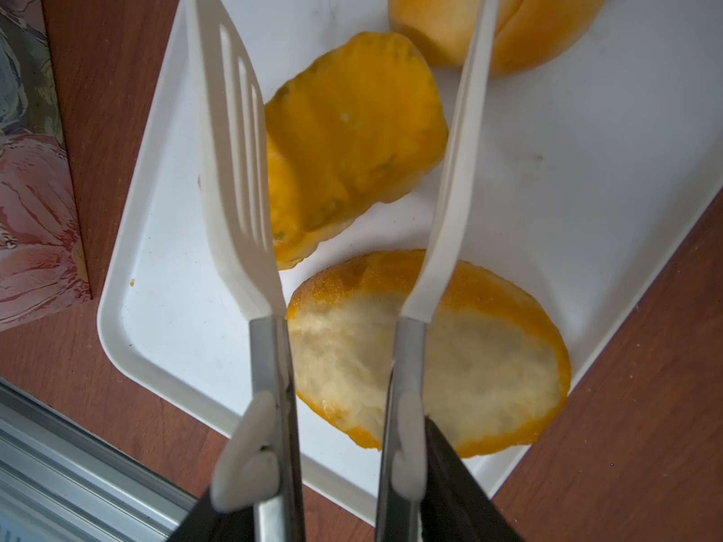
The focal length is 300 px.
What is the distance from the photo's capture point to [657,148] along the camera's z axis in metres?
0.150

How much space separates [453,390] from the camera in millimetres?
123

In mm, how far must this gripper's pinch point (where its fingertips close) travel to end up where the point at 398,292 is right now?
55

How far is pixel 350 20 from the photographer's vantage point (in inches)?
5.85

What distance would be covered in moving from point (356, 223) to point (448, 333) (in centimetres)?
7.7

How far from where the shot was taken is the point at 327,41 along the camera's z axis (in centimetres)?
15.1

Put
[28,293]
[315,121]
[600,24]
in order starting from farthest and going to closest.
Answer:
[28,293], [600,24], [315,121]

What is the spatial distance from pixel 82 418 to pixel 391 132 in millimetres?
298

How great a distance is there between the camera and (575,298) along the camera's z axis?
0.167 metres

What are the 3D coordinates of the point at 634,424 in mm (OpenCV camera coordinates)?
(152, 80, 180)

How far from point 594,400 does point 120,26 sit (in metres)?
0.335

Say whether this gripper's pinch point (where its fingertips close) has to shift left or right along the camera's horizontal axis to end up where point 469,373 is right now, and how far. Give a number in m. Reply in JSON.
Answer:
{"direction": "right", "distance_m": 0.047}

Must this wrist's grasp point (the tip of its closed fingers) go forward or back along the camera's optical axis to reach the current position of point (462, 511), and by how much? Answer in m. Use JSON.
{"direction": "back", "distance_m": 0.030}

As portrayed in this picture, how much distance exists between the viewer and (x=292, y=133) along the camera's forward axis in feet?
0.386

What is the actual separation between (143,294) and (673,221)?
300 mm

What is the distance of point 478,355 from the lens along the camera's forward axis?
123 millimetres

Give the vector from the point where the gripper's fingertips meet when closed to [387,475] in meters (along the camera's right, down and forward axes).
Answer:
(0.010, -0.007, -0.027)

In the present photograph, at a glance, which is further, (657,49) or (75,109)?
(75,109)

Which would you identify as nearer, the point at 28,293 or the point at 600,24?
the point at 600,24

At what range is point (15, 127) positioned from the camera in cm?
15.5

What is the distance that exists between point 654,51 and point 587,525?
242 millimetres

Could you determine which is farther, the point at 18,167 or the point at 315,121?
the point at 18,167

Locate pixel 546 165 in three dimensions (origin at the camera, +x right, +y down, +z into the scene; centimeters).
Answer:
(9.1, -4.9, 15.6)

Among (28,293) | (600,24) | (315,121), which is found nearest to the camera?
(315,121)

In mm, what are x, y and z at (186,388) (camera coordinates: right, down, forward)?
(-121, 75, 205)

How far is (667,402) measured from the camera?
0.176m

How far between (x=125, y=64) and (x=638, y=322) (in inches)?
12.42
